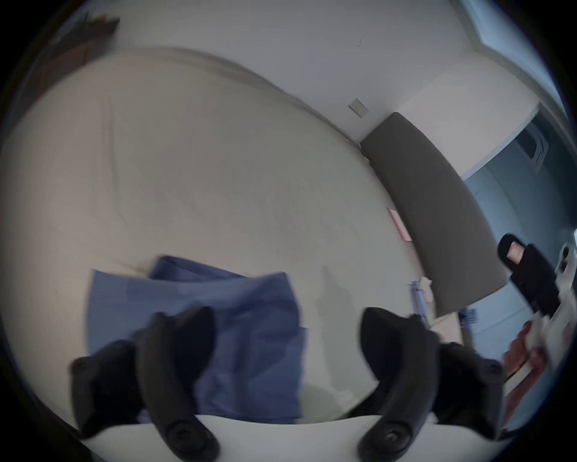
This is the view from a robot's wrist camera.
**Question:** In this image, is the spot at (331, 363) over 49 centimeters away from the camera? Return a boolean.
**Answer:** False

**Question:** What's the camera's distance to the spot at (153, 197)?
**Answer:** ~18.9 centimeters.

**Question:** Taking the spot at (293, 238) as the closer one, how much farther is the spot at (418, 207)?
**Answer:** ~55.6 centimeters.

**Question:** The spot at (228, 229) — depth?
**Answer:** ~24.3 centimeters.

